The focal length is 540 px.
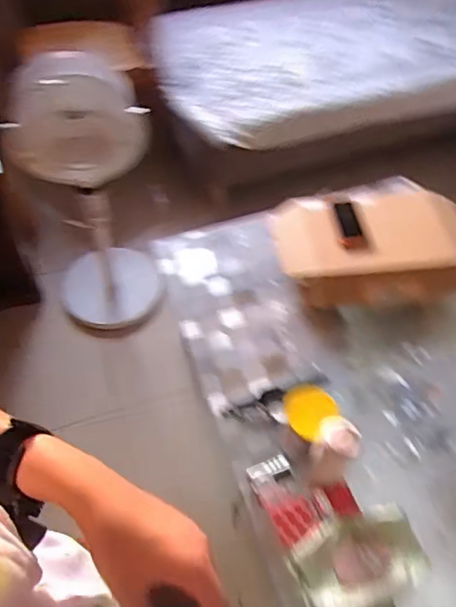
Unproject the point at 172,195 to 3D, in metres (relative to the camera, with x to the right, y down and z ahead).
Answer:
(-0.204, -0.393, 1.950)

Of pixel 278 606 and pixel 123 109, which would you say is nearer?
pixel 278 606

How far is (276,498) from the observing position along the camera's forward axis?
0.97 metres

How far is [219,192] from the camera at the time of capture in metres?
1.85

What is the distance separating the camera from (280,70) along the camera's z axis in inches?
68.82

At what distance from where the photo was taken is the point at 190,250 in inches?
52.65

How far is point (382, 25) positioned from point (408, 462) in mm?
1536

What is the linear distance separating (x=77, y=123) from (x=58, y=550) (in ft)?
2.78

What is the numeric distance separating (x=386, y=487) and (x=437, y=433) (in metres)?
0.15

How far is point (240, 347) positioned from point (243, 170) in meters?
0.77

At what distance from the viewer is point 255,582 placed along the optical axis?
1.02 m

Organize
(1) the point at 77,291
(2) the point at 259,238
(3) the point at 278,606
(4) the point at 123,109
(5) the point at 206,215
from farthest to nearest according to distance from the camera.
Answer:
(5) the point at 206,215, (1) the point at 77,291, (2) the point at 259,238, (4) the point at 123,109, (3) the point at 278,606

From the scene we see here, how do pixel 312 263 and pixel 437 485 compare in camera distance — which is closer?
pixel 437 485

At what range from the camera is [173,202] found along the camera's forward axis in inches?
77.21

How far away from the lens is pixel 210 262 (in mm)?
1337

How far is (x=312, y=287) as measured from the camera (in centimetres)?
122.9

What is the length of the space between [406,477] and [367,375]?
21.2 centimetres

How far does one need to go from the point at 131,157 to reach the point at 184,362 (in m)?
0.57

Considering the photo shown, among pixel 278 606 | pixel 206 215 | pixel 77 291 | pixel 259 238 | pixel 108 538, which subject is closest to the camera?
pixel 108 538

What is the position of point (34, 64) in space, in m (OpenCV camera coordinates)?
(-0.429, -0.528, 1.173)

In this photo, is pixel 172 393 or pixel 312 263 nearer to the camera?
pixel 312 263

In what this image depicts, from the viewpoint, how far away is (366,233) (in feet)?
4.17

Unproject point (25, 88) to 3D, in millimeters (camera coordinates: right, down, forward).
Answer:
(-482, -513, 1262)
